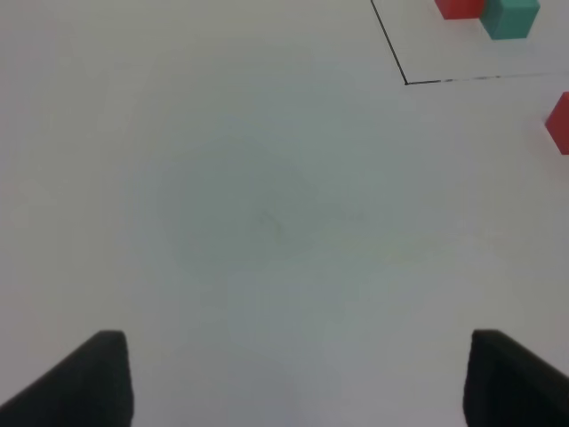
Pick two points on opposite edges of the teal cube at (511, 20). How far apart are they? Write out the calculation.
True size ≈ 5.3 cm
Opposite edges: (480, 20), (533, 20)
Size in pixels = 533 − 480 = 53 px
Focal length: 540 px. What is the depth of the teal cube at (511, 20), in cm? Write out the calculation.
Depth = focal length × true size ÷ size in pixels = 540 × 5.3 ÷ 53 = 54.0 cm
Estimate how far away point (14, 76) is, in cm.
50.9
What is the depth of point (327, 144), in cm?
47.0
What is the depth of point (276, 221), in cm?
41.7
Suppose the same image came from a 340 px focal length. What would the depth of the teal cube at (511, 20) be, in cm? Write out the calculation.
Depth = focal length × true size ÷ size in pixels = 340 × 5.3 ÷ 53 = 34.0 cm
